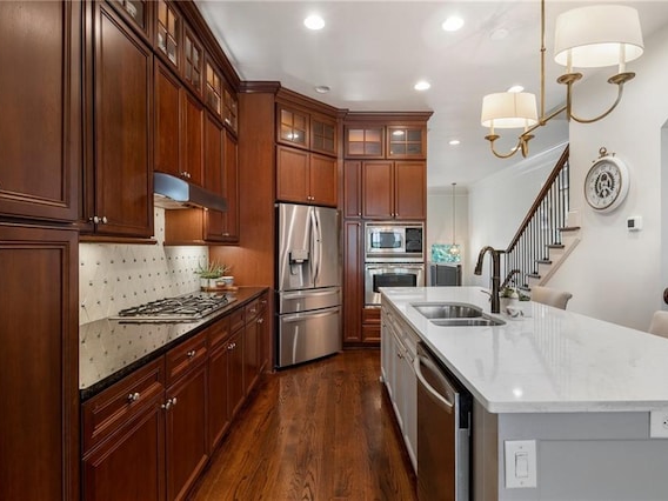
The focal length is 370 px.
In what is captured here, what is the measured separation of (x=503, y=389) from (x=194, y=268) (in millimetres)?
3050

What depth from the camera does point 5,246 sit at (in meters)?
0.87

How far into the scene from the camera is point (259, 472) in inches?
85.2

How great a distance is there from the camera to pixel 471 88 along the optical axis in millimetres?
3990

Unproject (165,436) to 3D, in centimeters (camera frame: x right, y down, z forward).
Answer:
(-71, 79, 159)

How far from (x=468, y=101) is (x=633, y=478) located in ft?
13.8

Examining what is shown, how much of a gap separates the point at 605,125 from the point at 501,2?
1778mm

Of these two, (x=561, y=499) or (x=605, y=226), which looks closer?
(x=561, y=499)

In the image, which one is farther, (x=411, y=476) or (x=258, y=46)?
(x=258, y=46)

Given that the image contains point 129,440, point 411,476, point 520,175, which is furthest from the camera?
point 520,175

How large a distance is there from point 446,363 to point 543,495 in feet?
1.49

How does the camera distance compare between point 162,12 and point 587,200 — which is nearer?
point 162,12

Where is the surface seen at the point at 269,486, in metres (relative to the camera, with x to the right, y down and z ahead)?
(-0.35, 1.28, 2.04)

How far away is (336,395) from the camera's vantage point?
10.7 ft

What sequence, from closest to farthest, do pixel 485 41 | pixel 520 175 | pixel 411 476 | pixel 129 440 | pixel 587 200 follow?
pixel 129 440, pixel 411 476, pixel 485 41, pixel 587 200, pixel 520 175

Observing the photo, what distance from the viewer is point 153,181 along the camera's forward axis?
206 cm

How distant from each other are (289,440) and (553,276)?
11.1 ft

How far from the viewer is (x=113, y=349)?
1.50 meters

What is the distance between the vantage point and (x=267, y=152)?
12.8 feet

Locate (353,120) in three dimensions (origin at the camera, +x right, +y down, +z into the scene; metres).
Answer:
(0.25, -1.68, 4.81)

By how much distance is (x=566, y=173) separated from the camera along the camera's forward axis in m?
4.92

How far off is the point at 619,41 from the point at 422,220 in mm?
3287

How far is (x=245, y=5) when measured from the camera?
265 cm
